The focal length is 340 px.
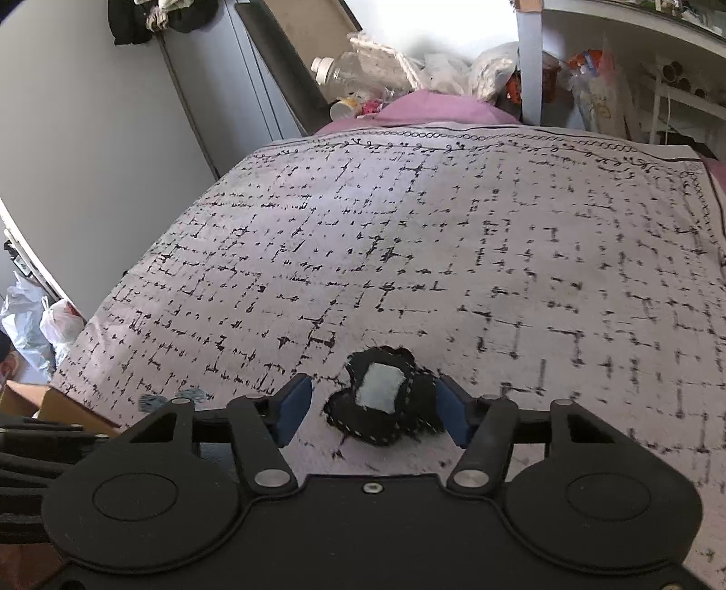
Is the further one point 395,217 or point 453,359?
point 395,217

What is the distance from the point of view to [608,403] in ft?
0.495

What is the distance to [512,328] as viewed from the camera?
0.662 ft

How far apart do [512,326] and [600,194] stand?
200 mm

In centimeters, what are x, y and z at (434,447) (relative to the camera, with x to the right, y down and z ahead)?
(3.3, 7.8, 16.4)

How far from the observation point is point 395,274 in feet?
0.878

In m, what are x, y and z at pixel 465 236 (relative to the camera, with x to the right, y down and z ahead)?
(0.079, -0.053, 0.276)

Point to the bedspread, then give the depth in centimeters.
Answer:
[454,250], 26.8 centimeters

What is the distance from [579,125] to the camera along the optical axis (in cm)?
69.6

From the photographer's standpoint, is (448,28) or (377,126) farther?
(448,28)

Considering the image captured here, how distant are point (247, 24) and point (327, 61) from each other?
21.3cm

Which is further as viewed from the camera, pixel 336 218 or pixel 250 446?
pixel 336 218

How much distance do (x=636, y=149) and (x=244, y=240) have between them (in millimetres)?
532

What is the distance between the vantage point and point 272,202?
1.348 ft

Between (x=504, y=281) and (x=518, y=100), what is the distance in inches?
22.45

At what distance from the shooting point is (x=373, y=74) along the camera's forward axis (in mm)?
643

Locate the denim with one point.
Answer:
(191, 395)

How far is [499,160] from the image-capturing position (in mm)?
353

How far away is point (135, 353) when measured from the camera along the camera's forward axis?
0.289 meters
